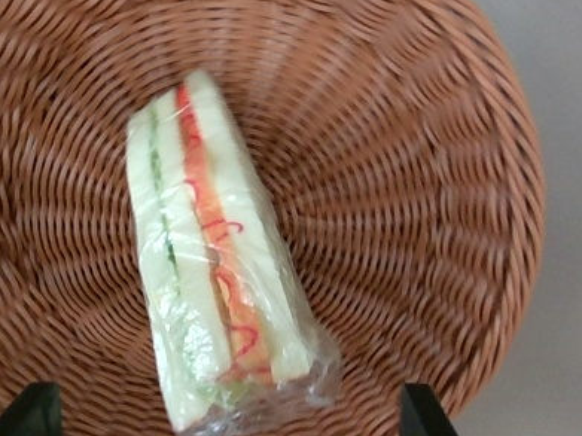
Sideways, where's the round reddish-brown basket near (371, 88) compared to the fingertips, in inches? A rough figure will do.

Best guess: 2 in right.

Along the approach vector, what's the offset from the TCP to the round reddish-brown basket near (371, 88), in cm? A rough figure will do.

I'd say 13 cm.

